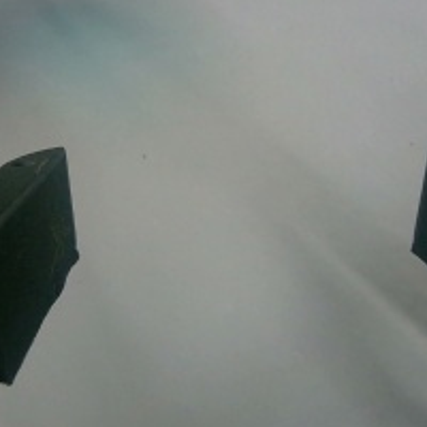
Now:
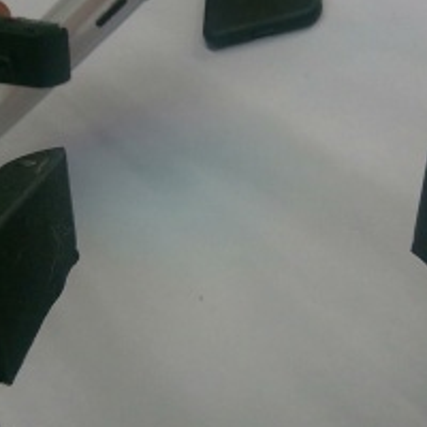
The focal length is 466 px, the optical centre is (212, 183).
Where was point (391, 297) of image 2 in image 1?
[338, 159]
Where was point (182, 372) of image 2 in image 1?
[117, 225]
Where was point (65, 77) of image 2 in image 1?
moved
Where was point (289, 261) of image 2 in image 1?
[240, 124]
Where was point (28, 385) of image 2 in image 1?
out of view
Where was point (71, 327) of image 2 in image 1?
hidden
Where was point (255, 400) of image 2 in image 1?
[185, 251]
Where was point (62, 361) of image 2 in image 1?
hidden
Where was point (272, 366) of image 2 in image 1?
[207, 220]
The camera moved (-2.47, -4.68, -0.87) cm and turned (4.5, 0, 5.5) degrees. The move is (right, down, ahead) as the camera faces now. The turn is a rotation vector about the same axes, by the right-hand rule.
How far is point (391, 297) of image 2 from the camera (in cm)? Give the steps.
In image 1: (338, 159)
Lens distortion: small
Without the rotation = (338, 159) rotated by (-4.5, 0, -5.5) degrees = (337, 184)
Parallax in y = 184 - 297 = -113 px
Pixels from centre = 184 - 183 = 1 px
Depth = (focal length · move down - pixels from centre · move ahead) / parallax = (466 · (-4.68) - 1 · (-0.87)) / (-113) = (-2180.88 - (-0.87)) / (-113) = -2180.01 / (-113) = 19.3 cm
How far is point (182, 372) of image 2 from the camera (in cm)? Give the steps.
In image 1: (117, 225)
Lens distortion: small
Without the rotation = (117, 225) rotated by (-4.5, 0, -5.5) degrees = (122, 271)
Parallax in y = 271 - 372 = -101 px
Pixels from centre = 271 - 183 = 88 px
Depth = (focal length · move down - pixels from centre · move ahead) / parallax = (466 · (-4.68) - 88 · (-0.87)) / (-101) = (-2180.88 - (-76.56)) / (-101) = -2104.32 / (-101) = 20.8 cm
